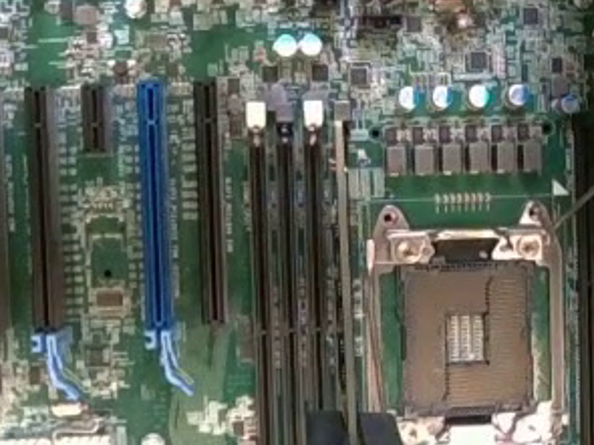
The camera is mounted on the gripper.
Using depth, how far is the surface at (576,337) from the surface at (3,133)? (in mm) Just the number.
235
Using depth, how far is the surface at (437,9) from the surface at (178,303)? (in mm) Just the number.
150
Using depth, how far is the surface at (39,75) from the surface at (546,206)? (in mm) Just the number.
201
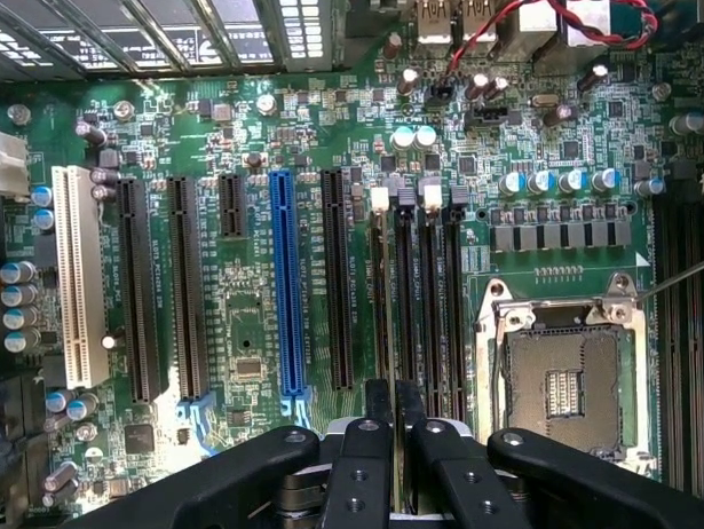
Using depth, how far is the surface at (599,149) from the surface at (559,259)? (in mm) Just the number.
51
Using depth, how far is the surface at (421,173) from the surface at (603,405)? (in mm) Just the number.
130
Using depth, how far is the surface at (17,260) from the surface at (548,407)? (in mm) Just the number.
234
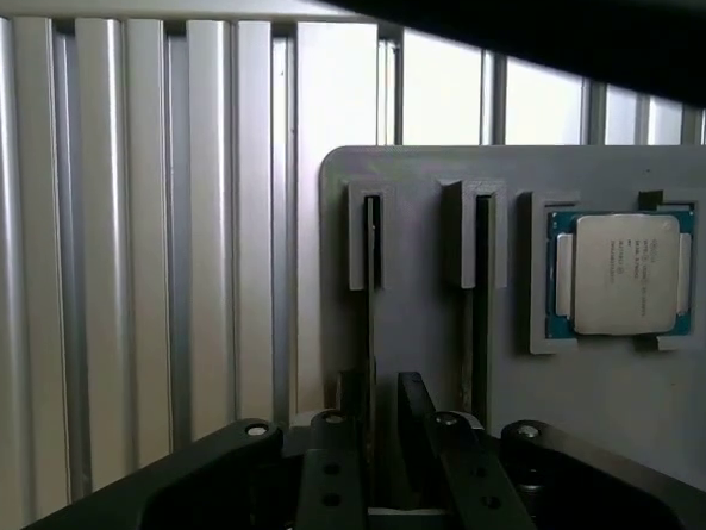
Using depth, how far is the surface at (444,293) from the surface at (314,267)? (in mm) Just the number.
50
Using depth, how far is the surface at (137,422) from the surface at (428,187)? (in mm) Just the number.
143
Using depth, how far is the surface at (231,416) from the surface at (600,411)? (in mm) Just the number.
143
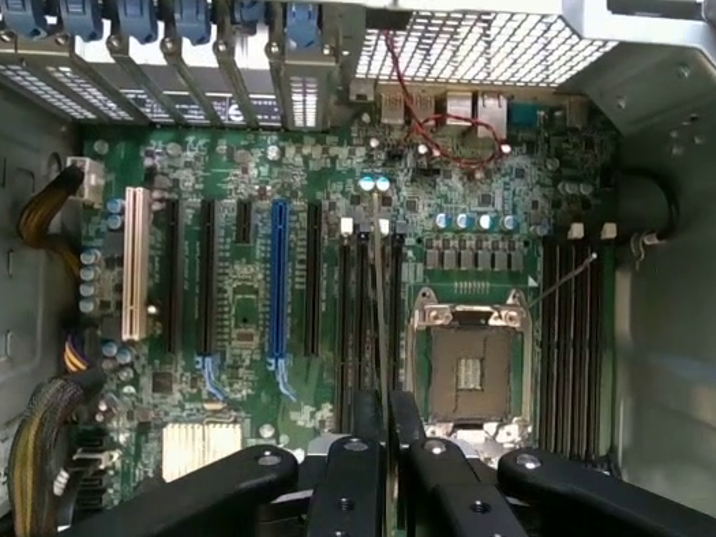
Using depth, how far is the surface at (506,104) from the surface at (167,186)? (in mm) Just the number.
206
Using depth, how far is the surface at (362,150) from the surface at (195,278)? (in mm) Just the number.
126
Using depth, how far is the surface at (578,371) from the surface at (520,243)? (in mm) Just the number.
87
